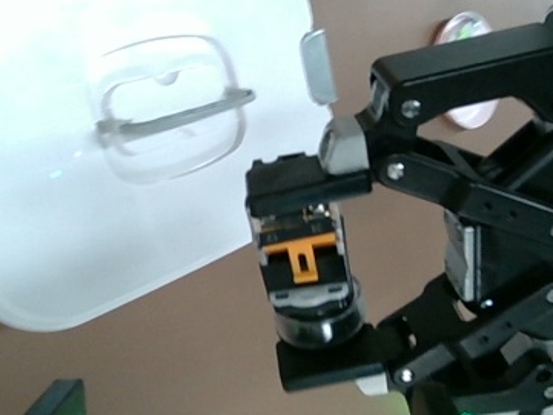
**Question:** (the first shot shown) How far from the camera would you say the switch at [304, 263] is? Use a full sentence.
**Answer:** The camera sees the switch at [304, 263] at a depth of 8.0 in.

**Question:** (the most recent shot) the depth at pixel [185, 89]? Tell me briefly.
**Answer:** The camera sees pixel [185, 89] at a depth of 16.8 in.

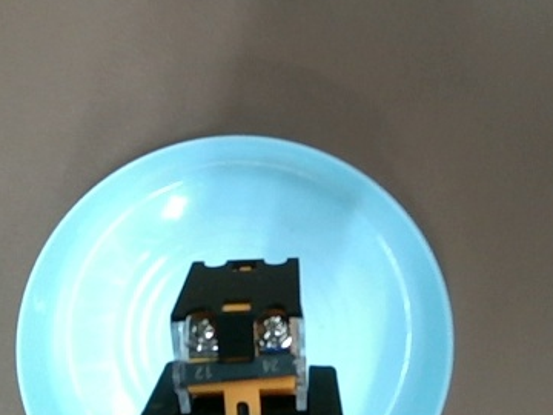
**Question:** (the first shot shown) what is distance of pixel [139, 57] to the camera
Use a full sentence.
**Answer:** As far as I can tell, pixel [139, 57] is 15.8 in from the camera.

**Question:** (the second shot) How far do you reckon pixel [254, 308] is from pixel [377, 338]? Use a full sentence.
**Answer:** A string stretched from pixel [254, 308] to pixel [377, 338] would measure 5.9 in.

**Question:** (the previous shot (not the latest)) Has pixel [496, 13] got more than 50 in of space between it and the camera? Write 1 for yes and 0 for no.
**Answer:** 0

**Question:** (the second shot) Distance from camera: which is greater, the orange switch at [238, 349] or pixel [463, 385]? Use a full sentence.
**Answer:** As for the orange switch at [238, 349] and pixel [463, 385], the farther away is pixel [463, 385].

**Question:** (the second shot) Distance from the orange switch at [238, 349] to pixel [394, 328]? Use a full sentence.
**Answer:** Going straight from pixel [394, 328] to the orange switch at [238, 349] covers 6.0 in.

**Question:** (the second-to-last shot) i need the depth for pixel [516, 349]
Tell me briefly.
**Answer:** Measured from the camera, pixel [516, 349] is 8.6 in away.

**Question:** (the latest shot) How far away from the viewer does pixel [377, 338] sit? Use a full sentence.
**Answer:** As far as I can tell, pixel [377, 338] is 10.6 in from the camera.

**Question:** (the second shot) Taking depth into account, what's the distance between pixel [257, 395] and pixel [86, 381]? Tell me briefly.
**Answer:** The straight-line distance between pixel [257, 395] and pixel [86, 381] is 6.2 in.

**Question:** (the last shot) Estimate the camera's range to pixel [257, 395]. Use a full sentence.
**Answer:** As far as I can tell, pixel [257, 395] is 5.1 in from the camera.

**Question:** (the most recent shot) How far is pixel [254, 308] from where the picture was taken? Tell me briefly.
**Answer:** The photo places pixel [254, 308] at a depth of 5.3 in.

